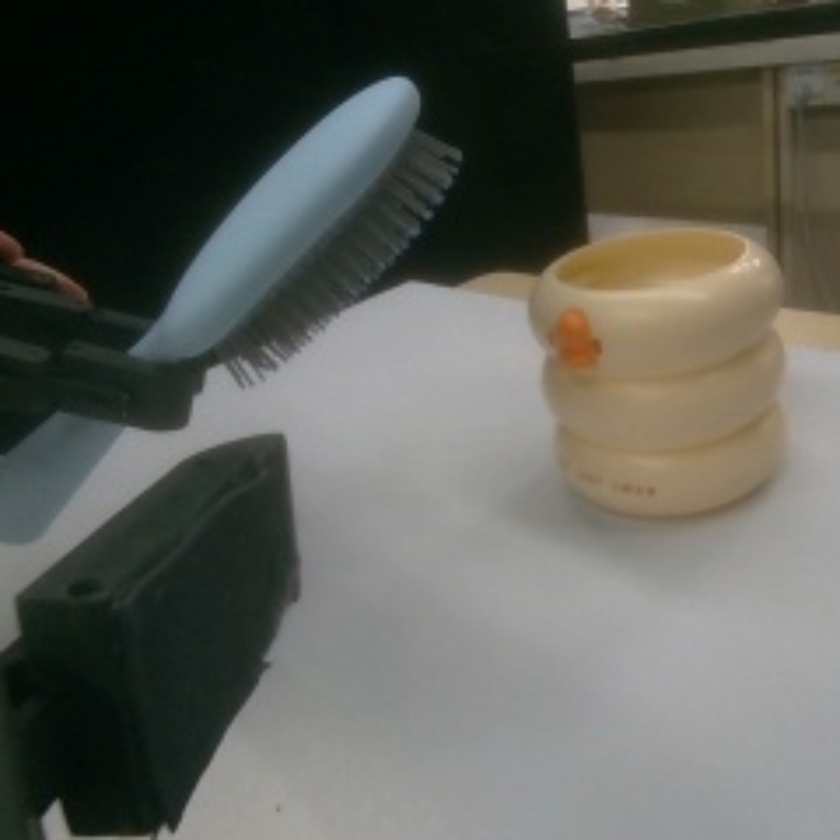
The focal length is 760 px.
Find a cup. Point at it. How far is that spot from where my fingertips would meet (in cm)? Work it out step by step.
Where the fingertips would meet: at (598, 464), depth ≈ 11.2 cm
Cup: at (656, 306), depth ≈ 27.7 cm
Ahead = object depth - fingertip depth = 27.7 - 11.2 = 16.5 cm
Right of the fingertips ≈ 3.4 cm
Down from the fingertips ≈ -4.8 cm
Distance = √(ahead² + right² + down²) = √(16.5² + 3.4² + (-4.8)²) = 17.5 cm
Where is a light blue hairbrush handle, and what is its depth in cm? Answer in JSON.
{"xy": [309, 190], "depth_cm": 22.5}
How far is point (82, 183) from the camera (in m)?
1.131
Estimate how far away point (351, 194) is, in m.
0.231
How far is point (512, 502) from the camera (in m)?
0.355
